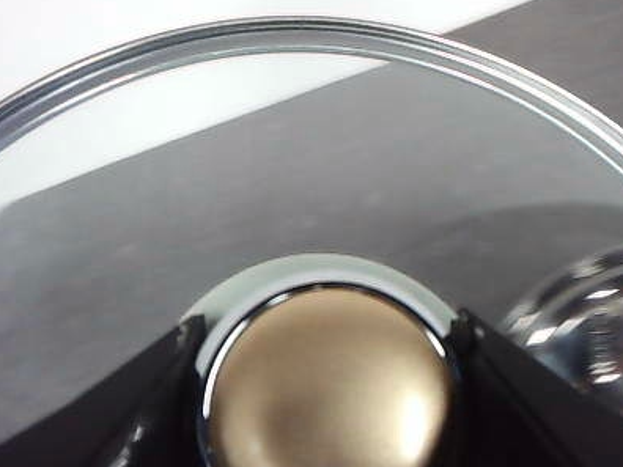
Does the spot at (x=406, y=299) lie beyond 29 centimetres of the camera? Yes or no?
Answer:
No
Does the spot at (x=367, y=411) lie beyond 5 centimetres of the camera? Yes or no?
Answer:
Yes
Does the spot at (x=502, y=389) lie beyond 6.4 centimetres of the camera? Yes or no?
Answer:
Yes
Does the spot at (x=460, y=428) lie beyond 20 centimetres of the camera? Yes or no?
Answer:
No
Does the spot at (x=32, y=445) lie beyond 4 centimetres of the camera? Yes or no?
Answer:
Yes
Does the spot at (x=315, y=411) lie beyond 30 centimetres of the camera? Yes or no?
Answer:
No
